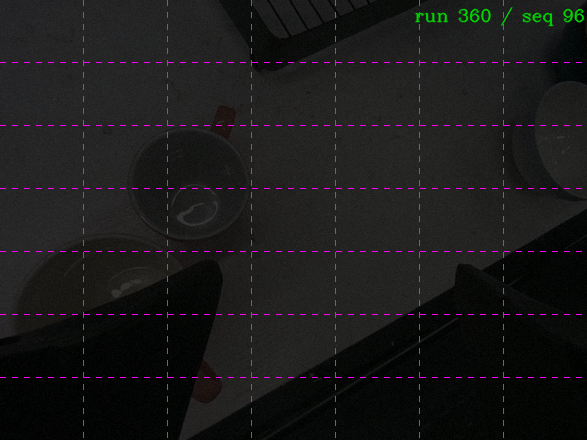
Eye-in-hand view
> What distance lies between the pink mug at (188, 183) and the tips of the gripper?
21 cm
